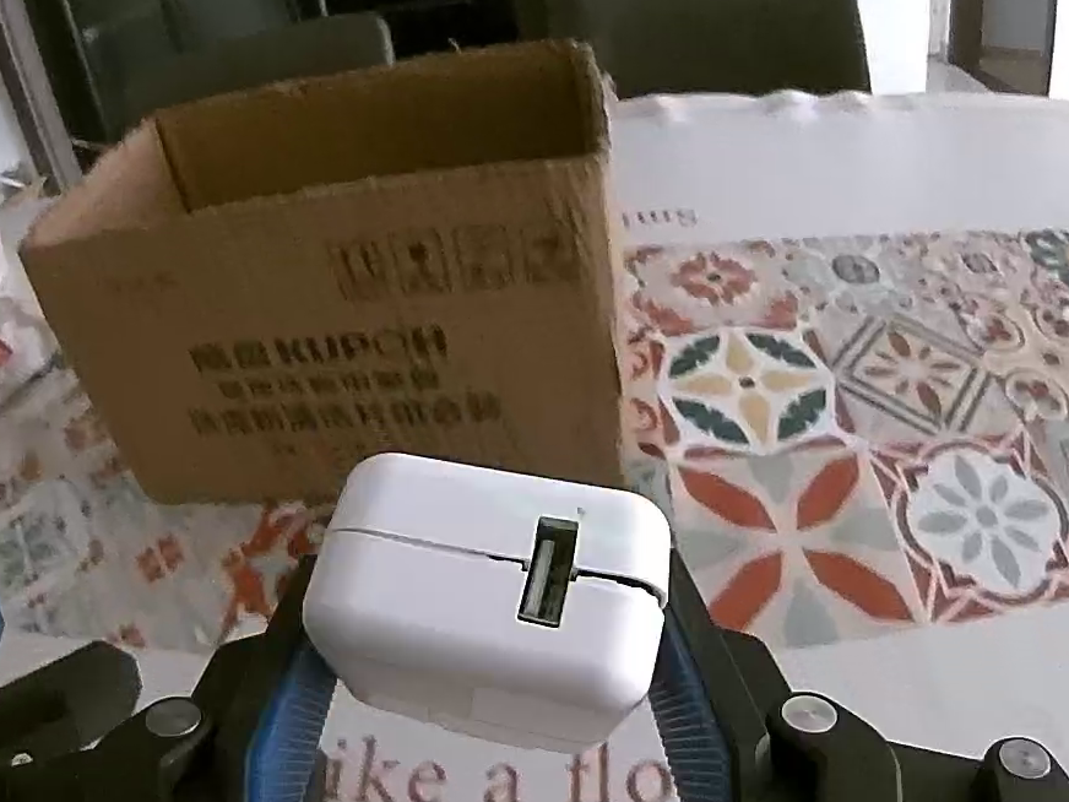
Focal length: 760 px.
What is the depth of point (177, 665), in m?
0.27
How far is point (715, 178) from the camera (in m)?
0.53
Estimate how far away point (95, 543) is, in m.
0.33
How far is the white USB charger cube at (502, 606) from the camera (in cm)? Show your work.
True span: about 4.1 cm
Endpoints: (313, 574), (660, 633)
Span in the image = sqrt((660 - 313)^2 + (633 - 574)^2) = 352 px
Depth = focal length * true span / span in the image = 760 * 4.1 / 352 = 8.9 cm
